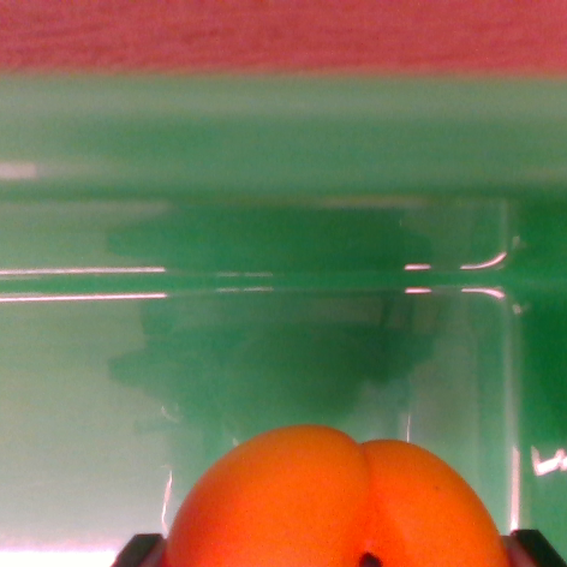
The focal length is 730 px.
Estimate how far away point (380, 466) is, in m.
0.13
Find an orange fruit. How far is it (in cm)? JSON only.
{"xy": [306, 501], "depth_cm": 12.0}
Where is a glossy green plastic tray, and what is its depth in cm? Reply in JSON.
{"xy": [464, 269], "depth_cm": 20.6}
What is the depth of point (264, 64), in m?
0.20
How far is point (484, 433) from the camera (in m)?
0.21
